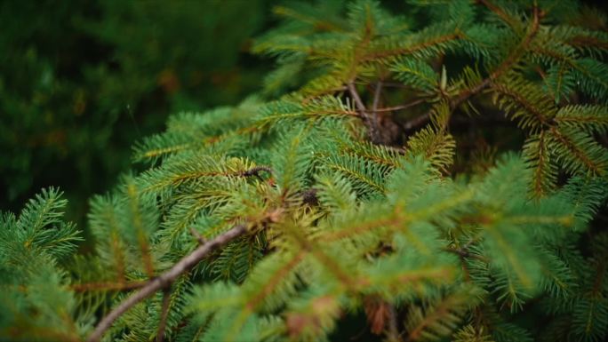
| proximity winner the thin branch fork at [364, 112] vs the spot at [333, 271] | the spot at [333, 271] |
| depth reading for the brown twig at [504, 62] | 54.8 cm |
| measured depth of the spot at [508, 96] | 53.7 cm |
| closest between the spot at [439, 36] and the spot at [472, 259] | the spot at [472, 259] |
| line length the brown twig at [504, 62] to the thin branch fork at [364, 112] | 12.7 cm |
